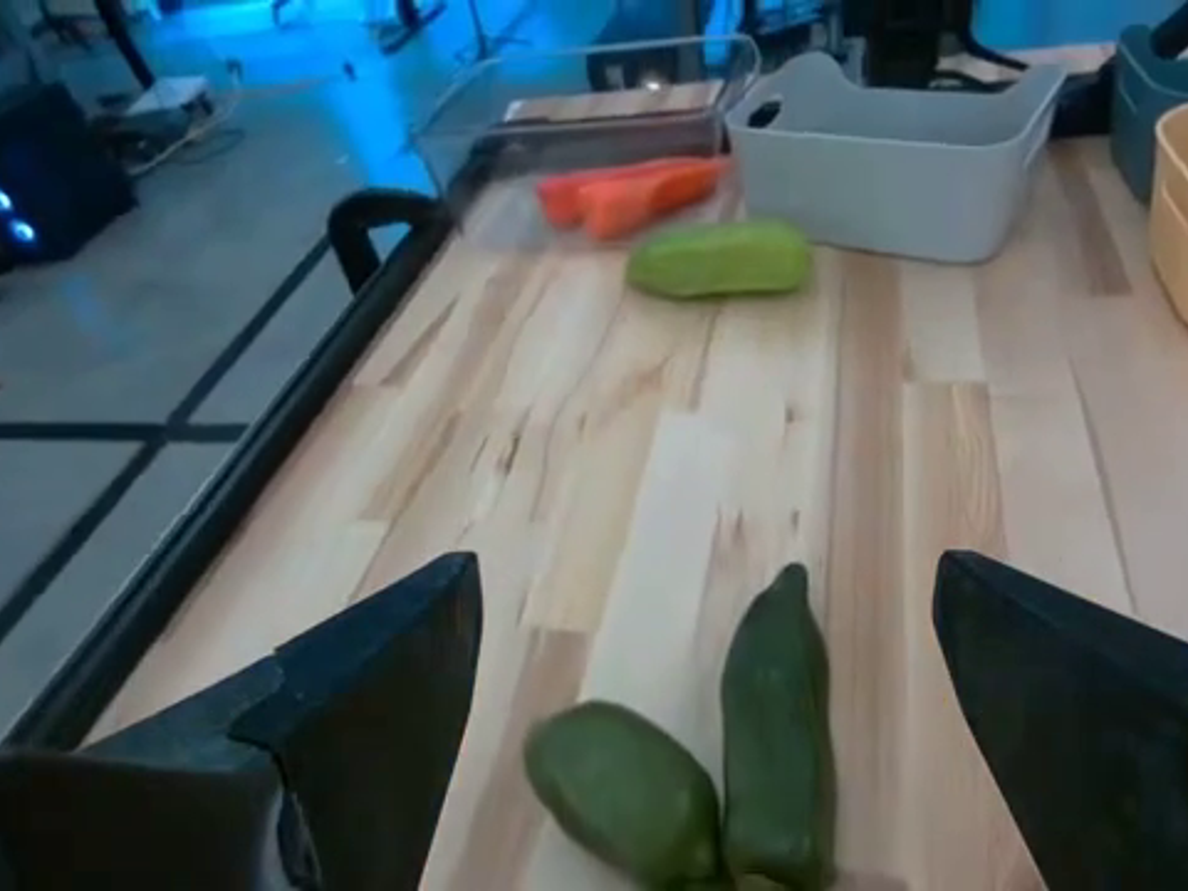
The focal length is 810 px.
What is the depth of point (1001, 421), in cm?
40.8
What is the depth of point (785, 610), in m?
0.320
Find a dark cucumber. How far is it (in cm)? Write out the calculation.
Pixel: (773, 718)
Edge pixels: (724, 727), (828, 726)
Size in the image = √((828 − 724)² + (727 − 726)²) = 104 px
Real size ≈ 3.9 cm
Depth = focal length × real size ÷ size in the image = 810 × 3.9 ÷ 104 = 30.4 cm
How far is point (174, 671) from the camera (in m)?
0.382
